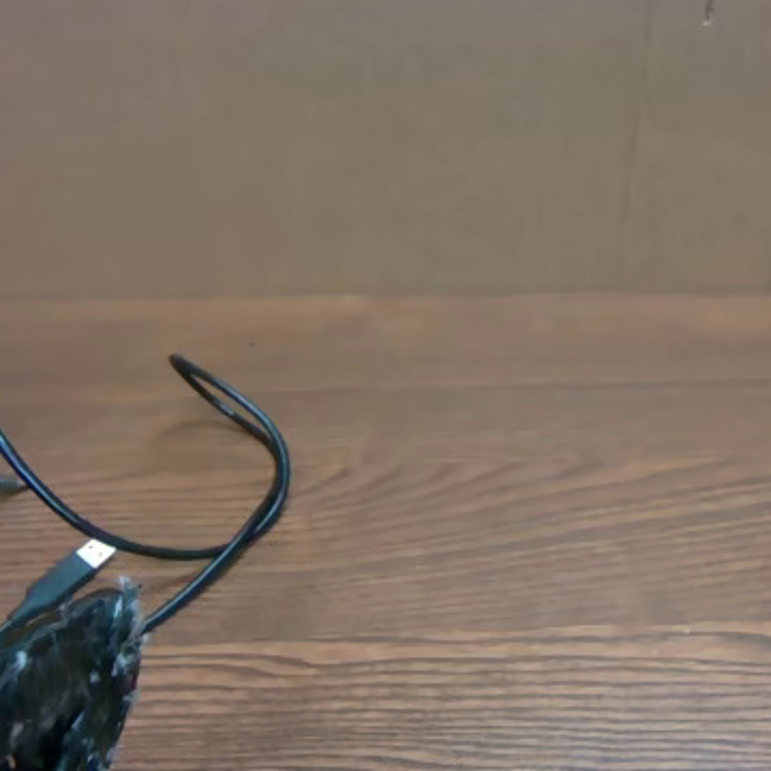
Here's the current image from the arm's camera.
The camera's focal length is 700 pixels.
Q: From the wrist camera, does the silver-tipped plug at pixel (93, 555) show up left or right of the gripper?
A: Left
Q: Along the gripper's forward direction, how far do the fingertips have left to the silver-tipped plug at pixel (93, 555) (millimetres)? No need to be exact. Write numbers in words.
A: One hundred eighty-eight millimetres
